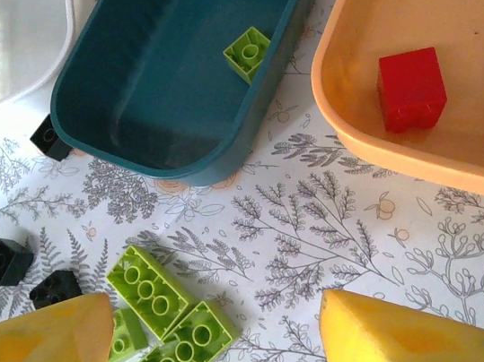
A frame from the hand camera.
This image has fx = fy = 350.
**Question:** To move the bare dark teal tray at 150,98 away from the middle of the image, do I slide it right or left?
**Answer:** left

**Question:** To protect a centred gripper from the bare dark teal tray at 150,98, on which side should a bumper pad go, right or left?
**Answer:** left

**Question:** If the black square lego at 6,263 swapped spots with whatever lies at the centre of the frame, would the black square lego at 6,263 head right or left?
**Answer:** right

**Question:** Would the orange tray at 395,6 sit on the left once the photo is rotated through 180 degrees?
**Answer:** yes

